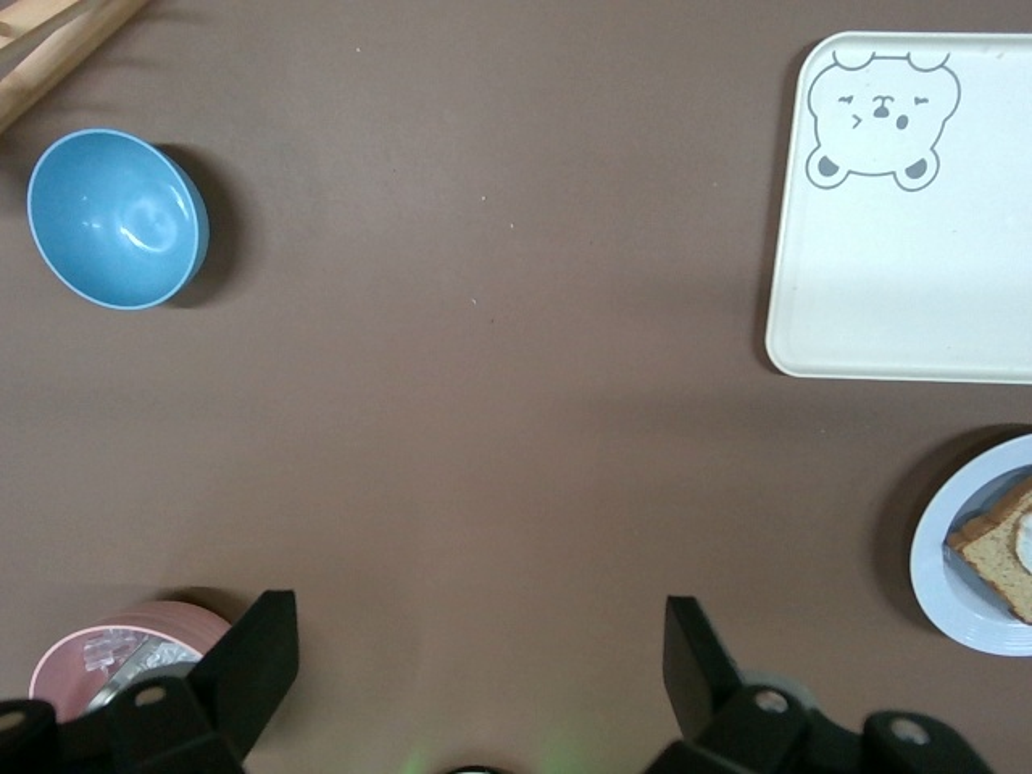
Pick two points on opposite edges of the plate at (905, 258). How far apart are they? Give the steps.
Physical span: about 27.1 cm
Opposite edges: (898, 377), (904, 32)
Span in pixels = sqrt((904 - 898)^2 + (377 - 32)^2) = 345 px
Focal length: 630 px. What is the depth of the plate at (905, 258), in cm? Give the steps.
Distance = focal length * physical span / span in pixels = 630 * 27.1 / 345 = 49.5 cm
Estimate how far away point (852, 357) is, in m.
0.54
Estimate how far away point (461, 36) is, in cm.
48.5
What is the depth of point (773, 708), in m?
0.10
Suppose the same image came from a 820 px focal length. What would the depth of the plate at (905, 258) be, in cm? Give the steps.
Distance = focal length * physical span / span in pixels = 820 * 27.1 / 345 = 64.4 cm
